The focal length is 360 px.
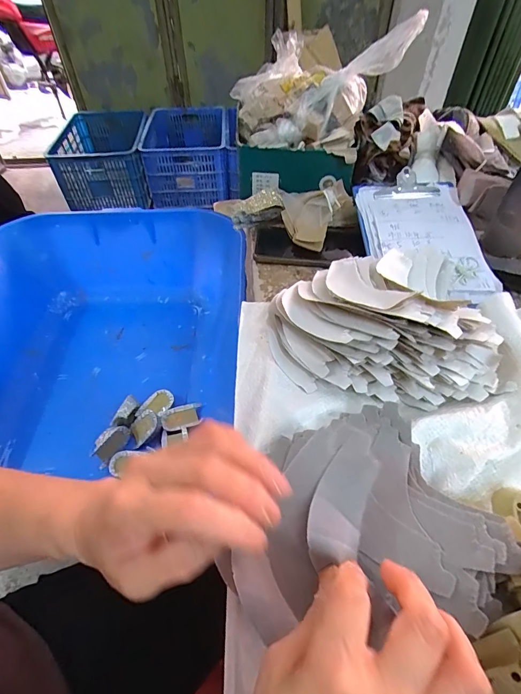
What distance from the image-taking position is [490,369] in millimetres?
336

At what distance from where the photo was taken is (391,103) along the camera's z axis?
21.48 inches

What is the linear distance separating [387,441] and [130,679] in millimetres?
296

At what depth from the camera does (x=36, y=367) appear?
2.280 ft

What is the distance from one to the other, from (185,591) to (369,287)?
0.355m

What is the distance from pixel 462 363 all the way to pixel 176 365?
51.0cm

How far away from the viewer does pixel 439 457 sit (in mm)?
302

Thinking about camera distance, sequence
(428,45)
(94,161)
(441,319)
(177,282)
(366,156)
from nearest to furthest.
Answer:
(441,319) → (366,156) → (177,282) → (94,161) → (428,45)

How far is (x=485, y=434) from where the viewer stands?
30.6cm

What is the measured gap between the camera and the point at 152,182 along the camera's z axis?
1.834 m

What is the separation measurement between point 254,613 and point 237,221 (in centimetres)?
49.2

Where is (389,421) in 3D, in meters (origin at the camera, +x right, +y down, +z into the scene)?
(0.109, 0.063, 0.303)

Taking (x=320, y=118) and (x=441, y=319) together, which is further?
(x=320, y=118)

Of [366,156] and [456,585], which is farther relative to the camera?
[366,156]

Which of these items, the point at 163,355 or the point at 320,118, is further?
the point at 163,355

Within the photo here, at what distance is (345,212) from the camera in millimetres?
537

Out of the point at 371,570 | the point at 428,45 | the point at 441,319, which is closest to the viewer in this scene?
the point at 371,570

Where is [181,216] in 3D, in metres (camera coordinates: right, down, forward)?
(-0.165, -0.272, 0.750)

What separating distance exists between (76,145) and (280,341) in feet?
6.552

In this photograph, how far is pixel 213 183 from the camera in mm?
1986

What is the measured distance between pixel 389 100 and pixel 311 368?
0.470 m

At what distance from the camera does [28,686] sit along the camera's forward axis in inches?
10.66

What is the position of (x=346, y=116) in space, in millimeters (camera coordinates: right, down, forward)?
(135, -363, 568)
